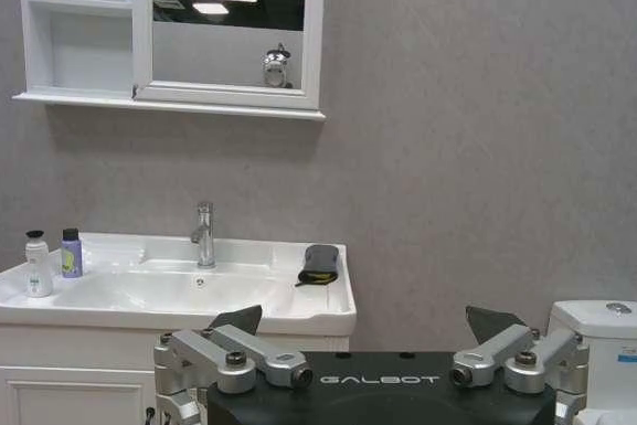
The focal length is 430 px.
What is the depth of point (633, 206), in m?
1.245
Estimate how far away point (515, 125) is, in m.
1.199
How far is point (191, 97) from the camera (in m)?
1.062
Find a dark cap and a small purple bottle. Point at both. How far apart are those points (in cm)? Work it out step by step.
Dark cap: pixel (70, 234), depth ≈ 100.8 cm
Small purple bottle: pixel (73, 269), depth ≈ 103.7 cm
Offset in the image plane ≈ 8.8 cm
Depth offset = 103.7 − 100.8 = 2.9 cm
Straight-line distance = √(offset in the image plane² + depth offset²) = √(8.8² + 2.9²) = 9.3 cm
